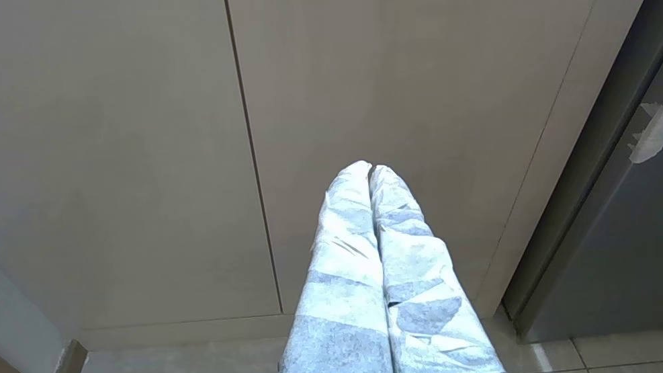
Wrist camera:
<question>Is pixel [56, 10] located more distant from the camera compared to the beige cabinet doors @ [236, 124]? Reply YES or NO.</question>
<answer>NO</answer>
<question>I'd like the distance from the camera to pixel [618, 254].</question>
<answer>Its depth is about 0.834 m.</answer>
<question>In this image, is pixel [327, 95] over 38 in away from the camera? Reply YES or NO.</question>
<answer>NO</answer>
